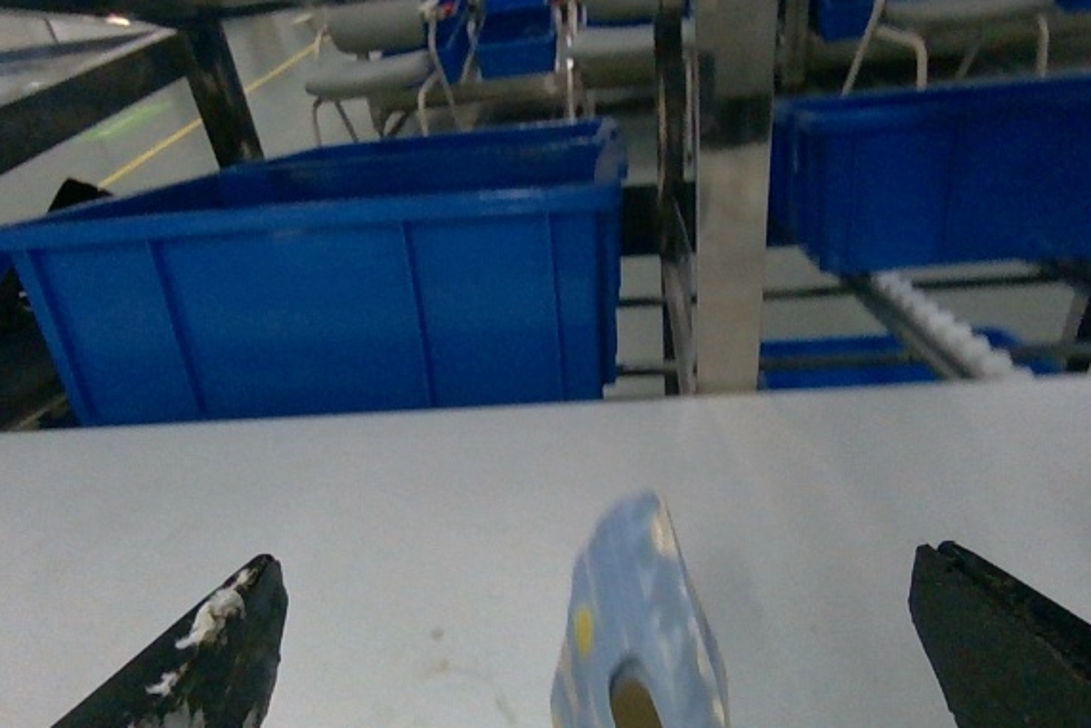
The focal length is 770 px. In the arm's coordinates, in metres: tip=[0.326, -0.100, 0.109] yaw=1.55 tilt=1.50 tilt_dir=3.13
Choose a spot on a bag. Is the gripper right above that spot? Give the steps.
Bag: at (642, 696)
Where the gripper would land: below the picture
Gap right in the picture ≈ 0.005 m
Gap up in the picture ≈ 0.032 m
Picture right, in the arm's axes = (cos(yaw), sin(yaw)) = (cos(1.55), sin(1.55)) = (0.021, 1.000)
Picture up, in the arm's axes = (-sin(yaw), cos(yaw)) = (-1.000, 0.021)
Move = gap right × picture right + gap up × picture up = 0.005 × (0.021, 1.000) + 0.032 × (-1.000, 0.021) = (-0.032, 0.006) m
New position = tip + move = (0.326, -0.100) + (-0.032, 0.006) = (0.294, -0.094) m
Length of the move = √((-0.032)² + 0.006²) = 0.033 m
Lined up (within 0.02 m)? 0.033 ≥ 0.02, so no
